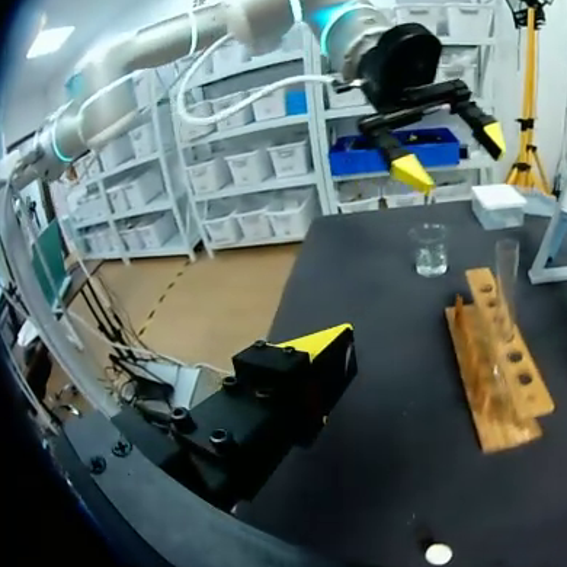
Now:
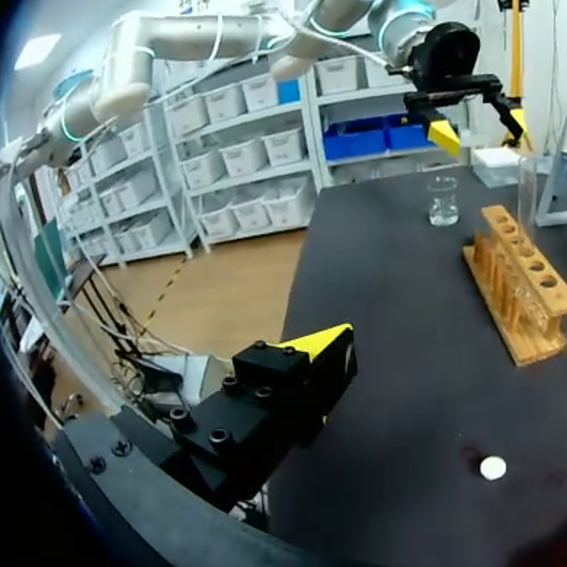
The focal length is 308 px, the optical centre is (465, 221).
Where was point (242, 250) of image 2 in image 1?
[244, 259]
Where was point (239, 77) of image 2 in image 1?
[247, 85]
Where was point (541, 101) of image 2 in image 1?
[554, 122]
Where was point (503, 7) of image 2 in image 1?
[518, 24]
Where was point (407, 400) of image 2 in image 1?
[368, 473]
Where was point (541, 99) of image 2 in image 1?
[555, 120]
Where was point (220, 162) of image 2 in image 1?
[225, 169]
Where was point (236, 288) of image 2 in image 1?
[235, 298]
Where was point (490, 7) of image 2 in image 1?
[505, 24]
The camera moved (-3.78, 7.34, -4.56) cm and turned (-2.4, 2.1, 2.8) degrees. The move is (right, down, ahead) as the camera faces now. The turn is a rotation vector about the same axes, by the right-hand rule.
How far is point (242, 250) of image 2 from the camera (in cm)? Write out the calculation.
Same point in image 1: (244, 259)
Lens distortion: too large to triangulate
Estimated depth: about 188.3 cm
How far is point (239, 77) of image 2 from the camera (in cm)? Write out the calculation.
Same point in image 1: (247, 85)
Lens distortion: too large to triangulate
Estimated depth: about 170.9 cm
